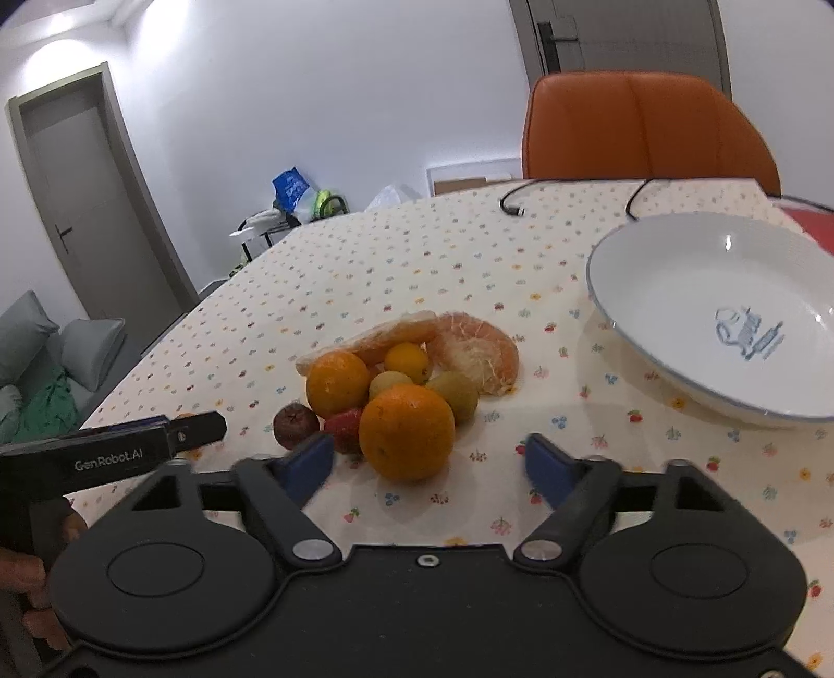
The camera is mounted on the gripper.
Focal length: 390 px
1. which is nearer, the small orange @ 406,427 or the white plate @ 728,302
the small orange
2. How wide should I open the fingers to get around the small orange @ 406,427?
4.0 cm
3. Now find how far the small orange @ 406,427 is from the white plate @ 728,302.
21.6 cm
